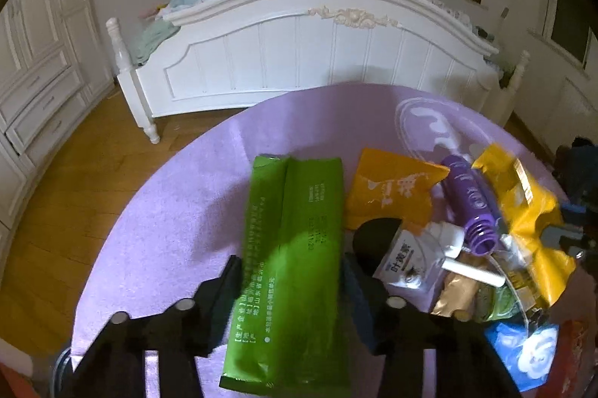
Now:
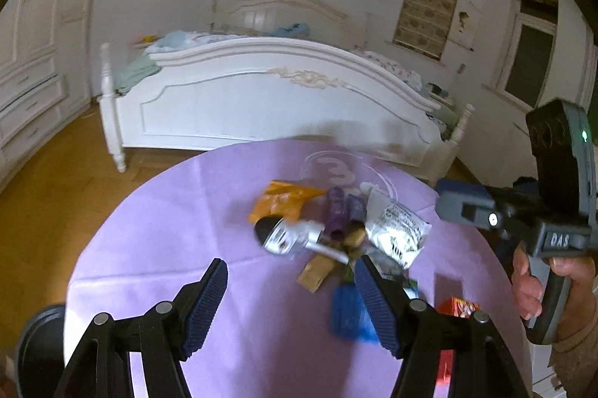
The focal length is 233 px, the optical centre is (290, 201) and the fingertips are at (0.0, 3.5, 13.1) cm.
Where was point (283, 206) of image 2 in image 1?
[404, 203]
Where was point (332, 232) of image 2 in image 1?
[481, 243]
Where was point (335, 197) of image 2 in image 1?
[462, 174]
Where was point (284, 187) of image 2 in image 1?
[387, 161]
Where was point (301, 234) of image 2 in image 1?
[437, 249]
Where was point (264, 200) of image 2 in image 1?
[366, 189]
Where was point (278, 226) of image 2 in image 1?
[400, 239]
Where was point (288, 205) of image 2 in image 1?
[413, 200]
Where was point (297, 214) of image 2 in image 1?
[425, 214]
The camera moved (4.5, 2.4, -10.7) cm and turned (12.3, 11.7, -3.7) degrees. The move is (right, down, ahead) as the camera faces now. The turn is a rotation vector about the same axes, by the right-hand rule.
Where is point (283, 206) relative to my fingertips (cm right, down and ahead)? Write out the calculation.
In image 1: (404, 203)
Lens distortion: too large to triangulate
Depth ≈ 24.1 cm
Right of the camera = (x - centre x) × depth / focal length = (283 - 290) × 24.1 / 233 = -0.7 cm
Down from the camera = (y - centre y) × depth / focal length = (206 - 201) × 24.1 / 233 = 0.5 cm
From the fingertips = (right, down, depth) - fingertips = (-0.7, 0.5, 24.1) - (0.0, 3.5, 13.1) = (-0.7, -3.0, 11.0) cm
Would closing now pinch that exact spot? no
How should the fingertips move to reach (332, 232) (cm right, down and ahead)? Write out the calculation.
In image 1: (481, 243)
Lens distortion: too large to triangulate
Depth ≈ 23.2 cm
Right of the camera = (x - centre x) × depth / focal length = (332 - 290) × 23.2 / 233 = 4.2 cm
Down from the camera = (y - centre y) × depth / focal length = (232 - 201) × 23.2 / 233 = 3.1 cm
From the fingertips = (right, down, depth) - fingertips = (4.2, 3.1, 23.2) - (0.0, 3.5, 13.1) = (4.2, -0.4, 10.1) cm
Would closing now pinch that exact spot? no
